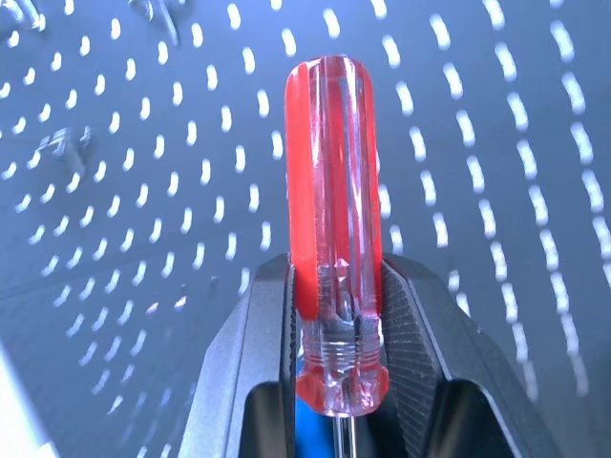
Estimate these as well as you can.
Report the depth value at the spot at pixel 424,404.
A: 3.2 cm B: 6.5 cm
B
Which is the far one, the spot at pixel 267,348 or the red-handled screwdriver at 335,192?
A: the red-handled screwdriver at 335,192 B: the spot at pixel 267,348
A
the spot at pixel 299,141 vs the spot at pixel 362,14, which is further away
A: the spot at pixel 362,14 B: the spot at pixel 299,141
A
How long would a straight line from the red-handled screwdriver at 335,192 to the spot at pixel 350,407 be?
A: 10.3 cm B: 2.7 cm C: 5.3 cm D: 1.4 cm
C
Camera distance of the spot at pixel 333,336?
A: 38.9 cm B: 9.0 cm C: 81.0 cm D: 18.7 cm
B
What distance separates the spot at pixel 350,407 from the camera?
A: 29.5 cm B: 13.5 cm C: 9.1 cm D: 20.0 cm
C
